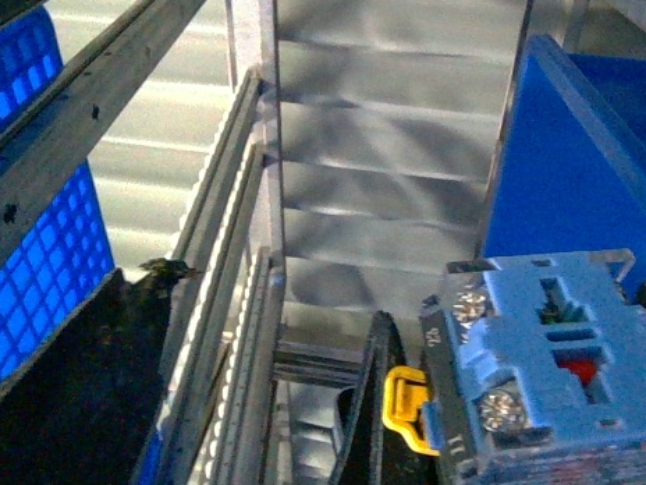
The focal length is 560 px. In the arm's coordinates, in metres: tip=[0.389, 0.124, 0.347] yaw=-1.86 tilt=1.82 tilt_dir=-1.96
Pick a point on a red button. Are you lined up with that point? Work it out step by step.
Red button: at (584, 370)
Going straight down, the gripper lands at: (456, 302)
Offset right in the image ~ -0.009 m (measured parallel to the ground, though from here the point appears right of the landing spot)
Offset up in the image ~ 0.002 m
Image right, in the arm's axes = (cos(yaw), sin(yaw)) = (cos(-1.86), sin(-1.86)) = (-0.285, -0.958)
Image up, in the arm's axes = (-sin(yaw), cos(yaw)) = (0.958, -0.285)
Move = offset right * image right + offset up * image up = -0.009 * (-0.285, -0.958) + 0.002 * (0.958, -0.285) = (0.004, 0.008) m
Target = tip + move = (0.389, 0.124) + (0.004, 0.008) = (0.393, 0.132) m
Length of the move = sqrt(0.004**2 + 0.008**2) = 0.009 m
Lined up (within 0.02 m)? 0.009 < 0.02, so yes
